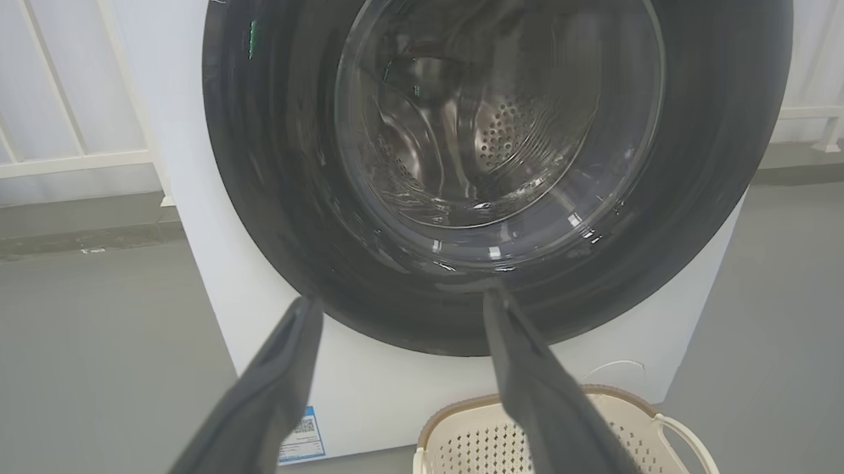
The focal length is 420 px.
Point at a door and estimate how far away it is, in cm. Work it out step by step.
Location: (270, 143)
Edges: (212, 144), (767, 144)
Size in the image = 767 - 212 = 555 px
True size ≈ 46.3 cm
Distance from the camera = focal length · true size / size in the image = 420 · 46.3 / 555 = 35.0 cm
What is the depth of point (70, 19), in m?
0.891
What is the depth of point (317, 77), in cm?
32.0
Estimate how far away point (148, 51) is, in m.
0.299
